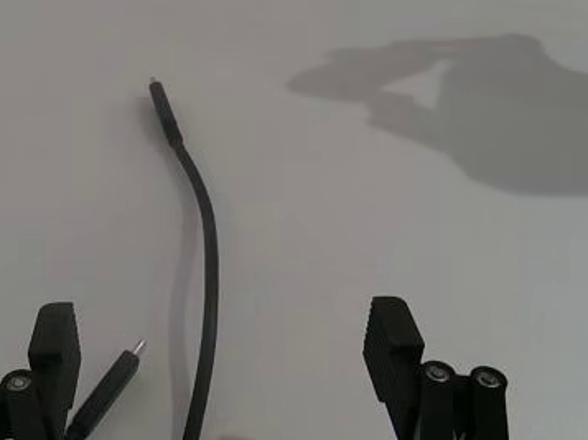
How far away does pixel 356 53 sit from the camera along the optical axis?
1.247 feet

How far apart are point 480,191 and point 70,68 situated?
227 mm

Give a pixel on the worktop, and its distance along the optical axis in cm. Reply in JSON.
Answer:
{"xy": [532, 333], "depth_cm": 26.4}

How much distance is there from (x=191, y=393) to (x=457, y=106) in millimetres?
208

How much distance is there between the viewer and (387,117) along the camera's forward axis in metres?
0.346

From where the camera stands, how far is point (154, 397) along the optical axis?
0.772 feet

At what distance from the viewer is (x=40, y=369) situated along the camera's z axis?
0.142m

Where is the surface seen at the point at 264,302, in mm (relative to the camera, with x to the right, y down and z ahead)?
(-12, 34, 267)

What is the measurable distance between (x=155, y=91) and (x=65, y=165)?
0.060 metres

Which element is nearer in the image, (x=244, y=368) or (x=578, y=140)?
(x=244, y=368)

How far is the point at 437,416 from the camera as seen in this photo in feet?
0.454

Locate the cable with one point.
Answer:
(210, 238)

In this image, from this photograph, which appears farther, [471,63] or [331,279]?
[471,63]

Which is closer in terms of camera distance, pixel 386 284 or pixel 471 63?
pixel 386 284

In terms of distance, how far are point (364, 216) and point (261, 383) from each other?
0.097m

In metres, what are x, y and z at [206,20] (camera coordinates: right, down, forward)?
(-0.052, -0.117, 0.393)

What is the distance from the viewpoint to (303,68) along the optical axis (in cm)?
36.9

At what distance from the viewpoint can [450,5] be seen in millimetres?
415

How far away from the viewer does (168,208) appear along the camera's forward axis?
300 millimetres
